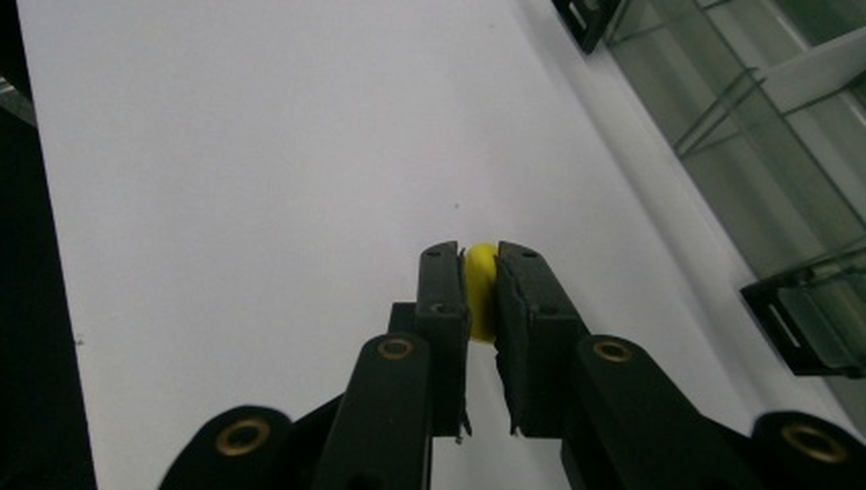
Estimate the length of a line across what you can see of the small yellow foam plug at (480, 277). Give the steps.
Actual size ~ 2.0 cm
Edge pixels: (479, 339), (481, 243)
Apparent size = sqrt((481 - 479)**2 + (339 - 243)**2) = 96 px
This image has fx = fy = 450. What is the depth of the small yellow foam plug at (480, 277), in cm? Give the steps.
Distance = focal length * actual size / apparent size = 450 * 2.0 / 96 = 9.4 cm
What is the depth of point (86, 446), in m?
0.135
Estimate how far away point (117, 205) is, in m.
0.157
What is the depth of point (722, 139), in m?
0.121
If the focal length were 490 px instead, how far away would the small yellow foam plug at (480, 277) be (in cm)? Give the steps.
Distance = focal length * actual size / apparent size = 490 * 2.0 / 96 = 10.2 cm
